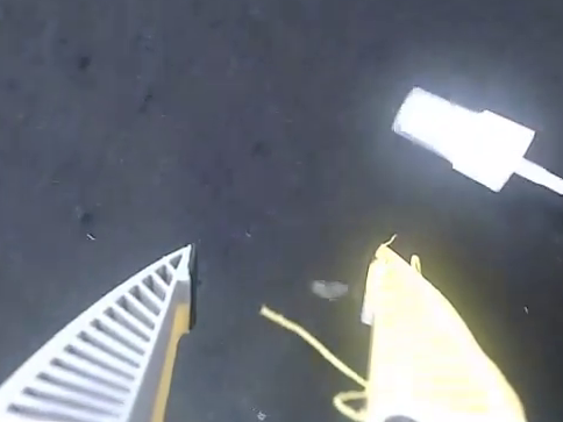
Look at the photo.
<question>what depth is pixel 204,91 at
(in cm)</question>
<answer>About 20.7 centimeters from the camera.</answer>
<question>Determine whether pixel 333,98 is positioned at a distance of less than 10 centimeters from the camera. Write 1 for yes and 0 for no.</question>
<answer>0</answer>
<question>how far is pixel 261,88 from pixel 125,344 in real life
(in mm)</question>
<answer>Just about 132 millimeters.</answer>
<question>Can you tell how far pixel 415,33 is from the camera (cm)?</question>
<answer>The camera is 20.6 centimeters from pixel 415,33.</answer>
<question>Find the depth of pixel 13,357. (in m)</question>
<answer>Its depth is about 0.183 meters.</answer>
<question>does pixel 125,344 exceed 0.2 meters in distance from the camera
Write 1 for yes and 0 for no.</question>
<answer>0</answer>
